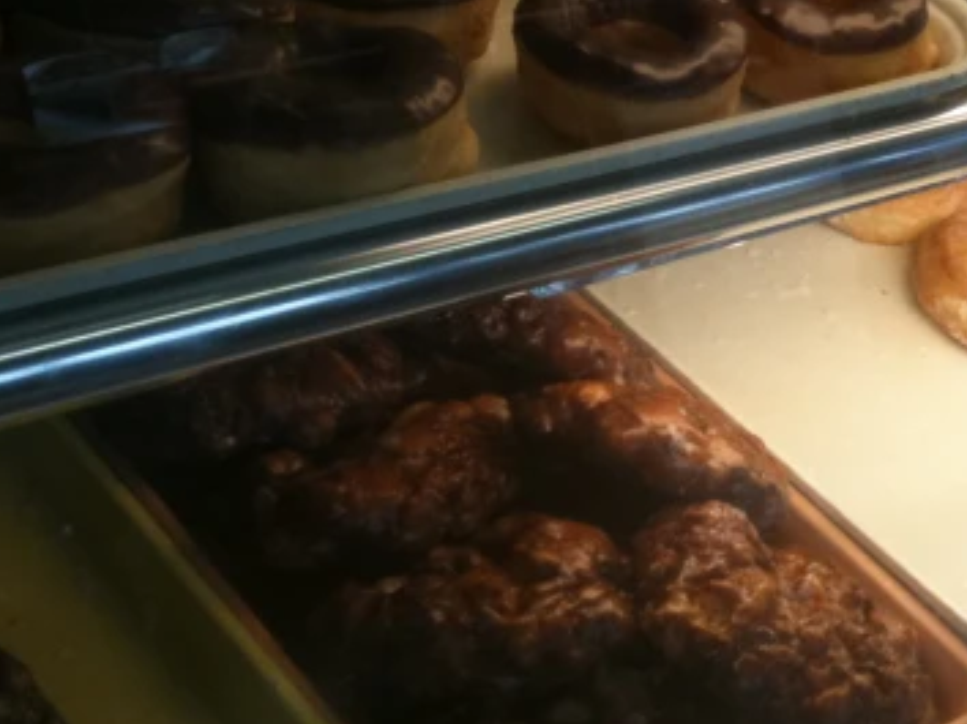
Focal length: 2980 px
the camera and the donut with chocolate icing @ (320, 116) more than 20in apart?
yes
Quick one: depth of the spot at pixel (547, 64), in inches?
35.4in
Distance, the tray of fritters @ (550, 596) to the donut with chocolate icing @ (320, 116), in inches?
8.8in
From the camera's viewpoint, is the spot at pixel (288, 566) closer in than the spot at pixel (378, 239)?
no
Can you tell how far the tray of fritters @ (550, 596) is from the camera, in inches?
39.1in
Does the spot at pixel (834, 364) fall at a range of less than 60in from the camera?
yes
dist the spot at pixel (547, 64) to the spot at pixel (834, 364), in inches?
12.1in
